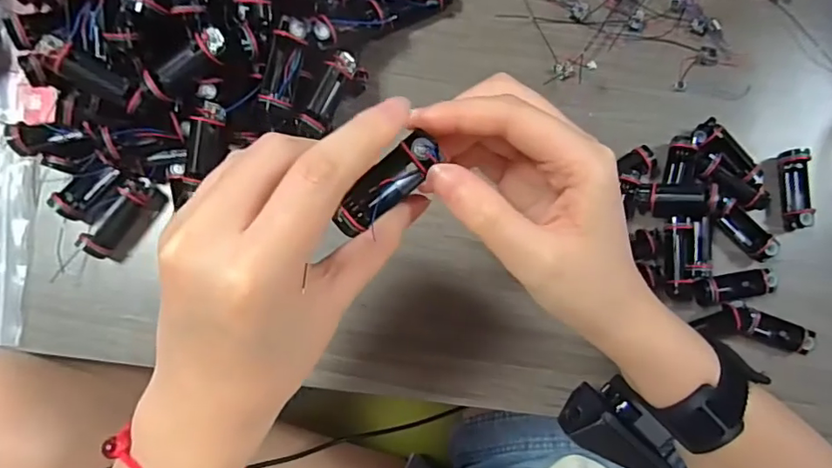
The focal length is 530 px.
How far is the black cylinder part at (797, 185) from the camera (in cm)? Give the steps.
Edges: (792, 149), (799, 230)
Physical span ≈ 5.1 cm
Span in the image = √((799 − 792)² + (230 − 149)²) = 81 px
Depth = focal length × physical span / span in the image = 530 × 5.1 / 81 = 33.4 cm
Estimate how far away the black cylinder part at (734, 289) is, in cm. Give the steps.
Edges: (692, 294), (775, 278)
Physical span ≈ 5.3 cm
Span in the image = √((775 − 692)² + (294 − 278)²) = 85 px
Depth = focal length × physical span / span in the image = 530 × 5.3 / 85 = 33.0 cm
